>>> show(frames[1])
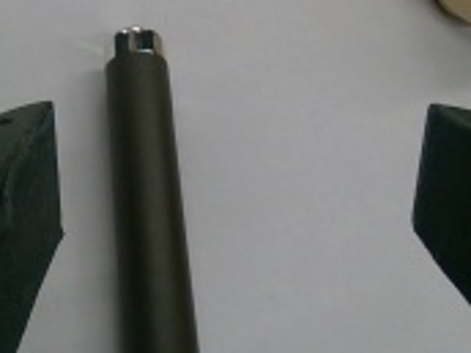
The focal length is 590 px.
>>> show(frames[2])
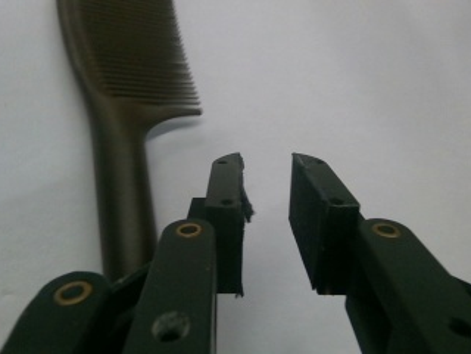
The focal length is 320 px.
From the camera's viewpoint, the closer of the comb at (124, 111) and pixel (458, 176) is the comb at (124, 111).
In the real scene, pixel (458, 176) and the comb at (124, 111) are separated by 20.3 cm, point to point.
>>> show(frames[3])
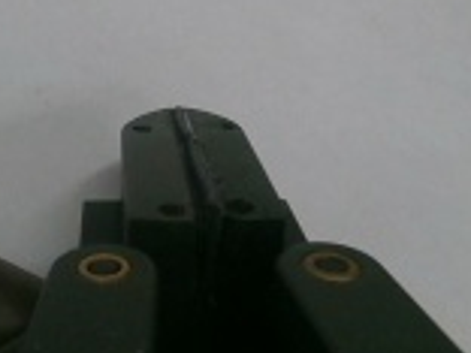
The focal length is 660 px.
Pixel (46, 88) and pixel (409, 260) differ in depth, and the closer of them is pixel (46, 88).
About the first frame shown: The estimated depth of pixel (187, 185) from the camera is 18.2 cm.
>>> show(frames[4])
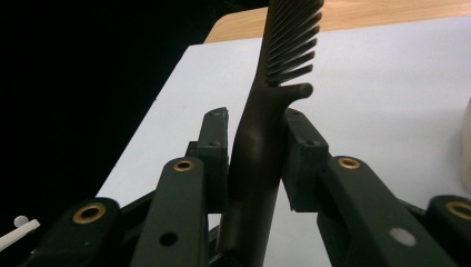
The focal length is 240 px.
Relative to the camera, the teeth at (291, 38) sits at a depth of 8.6 cm.
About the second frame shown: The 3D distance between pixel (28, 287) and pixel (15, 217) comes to 2.4 cm.
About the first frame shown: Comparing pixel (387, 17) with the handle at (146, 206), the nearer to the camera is the handle at (146, 206).
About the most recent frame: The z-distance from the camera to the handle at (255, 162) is 8.9 cm.
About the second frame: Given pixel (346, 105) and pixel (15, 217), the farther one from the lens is pixel (346, 105).
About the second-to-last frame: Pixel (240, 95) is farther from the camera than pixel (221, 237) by 4.8 cm.
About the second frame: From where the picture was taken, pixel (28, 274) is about 10.3 cm away.
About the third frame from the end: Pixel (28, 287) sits 10.2 cm from the camera.
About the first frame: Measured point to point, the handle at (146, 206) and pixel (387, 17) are 15.3 cm apart.
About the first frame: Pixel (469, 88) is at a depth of 26.1 cm.
